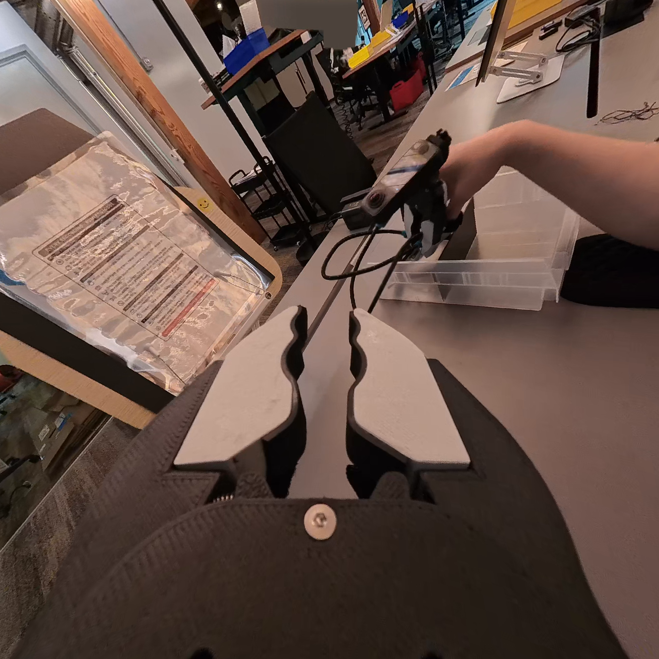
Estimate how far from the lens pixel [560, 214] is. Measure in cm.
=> 44.5 centimetres.
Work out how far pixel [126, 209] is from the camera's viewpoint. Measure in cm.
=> 39.2 centimetres.
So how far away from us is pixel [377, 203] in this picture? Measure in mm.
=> 362 millimetres.
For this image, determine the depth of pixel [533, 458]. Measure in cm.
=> 28.5 centimetres.
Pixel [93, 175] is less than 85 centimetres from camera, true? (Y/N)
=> Y.
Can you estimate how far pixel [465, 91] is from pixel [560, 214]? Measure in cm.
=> 112.0 centimetres.
